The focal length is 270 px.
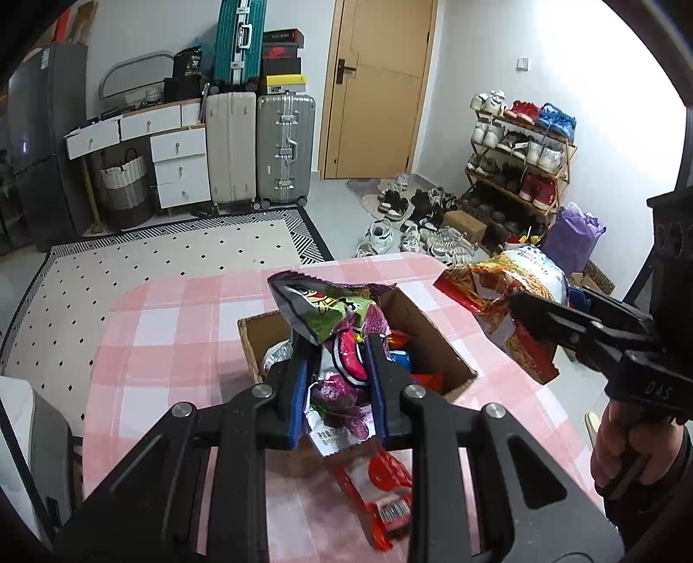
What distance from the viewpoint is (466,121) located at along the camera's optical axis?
6.764 ft

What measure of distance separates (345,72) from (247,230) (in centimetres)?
179.7

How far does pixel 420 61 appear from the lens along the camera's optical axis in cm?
212.0

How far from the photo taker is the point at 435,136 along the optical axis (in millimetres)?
2514

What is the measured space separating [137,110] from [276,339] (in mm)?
2093

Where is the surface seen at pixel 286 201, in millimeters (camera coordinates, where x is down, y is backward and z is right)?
(-586, -2145, -434)

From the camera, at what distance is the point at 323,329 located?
0.353 ft

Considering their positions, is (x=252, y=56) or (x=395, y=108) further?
(x=395, y=108)

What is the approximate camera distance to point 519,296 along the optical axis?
6.82 inches

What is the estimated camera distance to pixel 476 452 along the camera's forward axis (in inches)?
2.28

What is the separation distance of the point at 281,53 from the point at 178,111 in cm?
90.6

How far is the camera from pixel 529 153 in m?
1.335

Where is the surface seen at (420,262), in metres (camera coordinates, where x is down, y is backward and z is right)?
(-0.028, -0.727, 0.229)

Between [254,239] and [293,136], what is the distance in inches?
33.10

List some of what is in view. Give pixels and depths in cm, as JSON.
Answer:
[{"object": "red packet", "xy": [381, 489], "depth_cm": 25.7}, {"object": "shoe rack", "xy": [519, 160], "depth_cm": 141.4}, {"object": "pink checked cloth", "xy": [173, 328], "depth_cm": 45.1}, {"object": "open cardboard box", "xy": [433, 341], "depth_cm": 35.7}]

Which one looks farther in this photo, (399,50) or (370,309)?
(399,50)

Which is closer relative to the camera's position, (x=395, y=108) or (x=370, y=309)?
(x=370, y=309)

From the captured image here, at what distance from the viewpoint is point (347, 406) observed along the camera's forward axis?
3.86 inches
